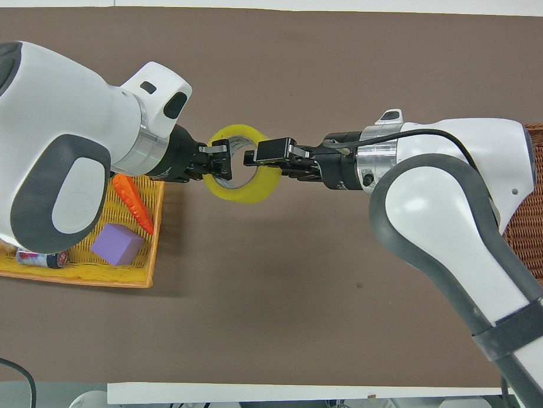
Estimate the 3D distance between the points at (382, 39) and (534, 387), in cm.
76.6
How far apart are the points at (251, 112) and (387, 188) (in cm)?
57.3
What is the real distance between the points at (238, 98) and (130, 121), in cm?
49.4
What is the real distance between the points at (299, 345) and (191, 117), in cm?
52.9
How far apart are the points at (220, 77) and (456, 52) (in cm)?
51.8
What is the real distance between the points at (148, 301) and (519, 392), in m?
0.718
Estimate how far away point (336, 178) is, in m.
0.501
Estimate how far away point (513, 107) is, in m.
0.876
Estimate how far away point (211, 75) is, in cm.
87.9
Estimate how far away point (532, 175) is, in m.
0.392
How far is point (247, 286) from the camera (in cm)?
83.8
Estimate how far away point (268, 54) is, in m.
0.880
